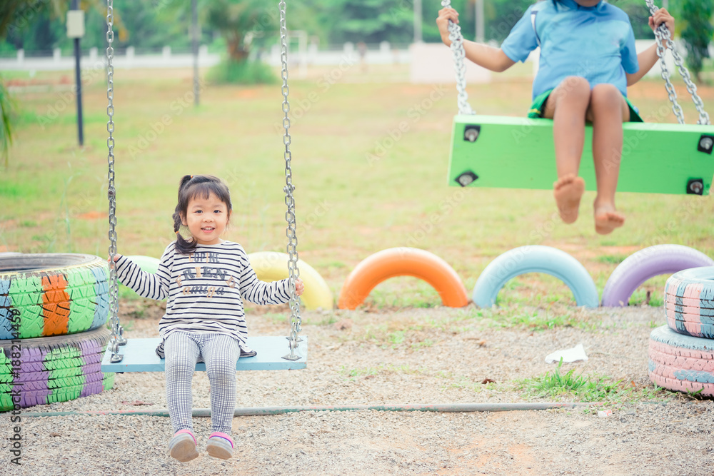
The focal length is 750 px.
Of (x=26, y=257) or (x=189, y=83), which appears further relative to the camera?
(x=189, y=83)

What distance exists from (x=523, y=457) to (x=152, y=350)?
5.51 ft

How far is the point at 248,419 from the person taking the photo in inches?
147

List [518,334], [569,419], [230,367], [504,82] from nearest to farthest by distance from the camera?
[230,367], [569,419], [518,334], [504,82]

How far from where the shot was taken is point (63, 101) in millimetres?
20656

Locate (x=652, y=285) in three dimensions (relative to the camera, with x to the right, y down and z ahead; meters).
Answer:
(2.48, 0.40, 6.33)

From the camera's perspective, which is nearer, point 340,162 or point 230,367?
point 230,367

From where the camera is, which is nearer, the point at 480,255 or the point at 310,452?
the point at 310,452

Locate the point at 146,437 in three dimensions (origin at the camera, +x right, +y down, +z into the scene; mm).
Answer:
(-981, 933, 3520)

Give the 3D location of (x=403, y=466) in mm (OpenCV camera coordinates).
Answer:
(198, 980, 3236)

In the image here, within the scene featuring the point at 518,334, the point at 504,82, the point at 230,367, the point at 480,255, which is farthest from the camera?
the point at 504,82

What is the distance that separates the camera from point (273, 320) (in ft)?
18.0

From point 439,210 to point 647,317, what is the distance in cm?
445

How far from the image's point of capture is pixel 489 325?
16.7 ft

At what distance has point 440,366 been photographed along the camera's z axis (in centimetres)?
446

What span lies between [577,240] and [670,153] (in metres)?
4.05

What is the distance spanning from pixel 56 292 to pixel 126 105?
17.4 m

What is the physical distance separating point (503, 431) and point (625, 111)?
171 centimetres

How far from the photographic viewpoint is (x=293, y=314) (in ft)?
10.7

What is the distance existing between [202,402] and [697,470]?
2363mm

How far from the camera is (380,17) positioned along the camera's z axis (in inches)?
1633

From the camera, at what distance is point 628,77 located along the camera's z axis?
4.16 meters

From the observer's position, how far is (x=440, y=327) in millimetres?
5078
